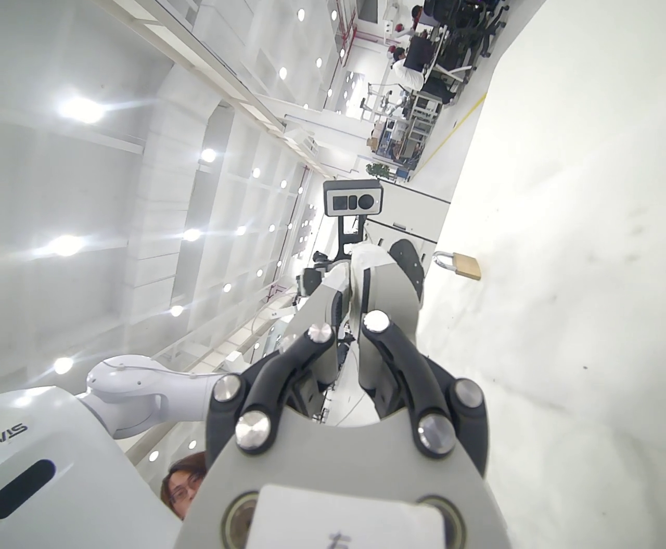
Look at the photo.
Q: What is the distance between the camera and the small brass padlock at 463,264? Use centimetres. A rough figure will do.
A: About 34 cm
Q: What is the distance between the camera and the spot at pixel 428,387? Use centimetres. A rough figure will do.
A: About 7 cm
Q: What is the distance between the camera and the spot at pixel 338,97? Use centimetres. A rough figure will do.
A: About 595 cm
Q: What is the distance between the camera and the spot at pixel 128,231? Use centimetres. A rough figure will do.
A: About 301 cm
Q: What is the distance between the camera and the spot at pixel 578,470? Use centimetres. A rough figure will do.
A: About 13 cm
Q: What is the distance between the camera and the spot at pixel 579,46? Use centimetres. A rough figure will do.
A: About 23 cm
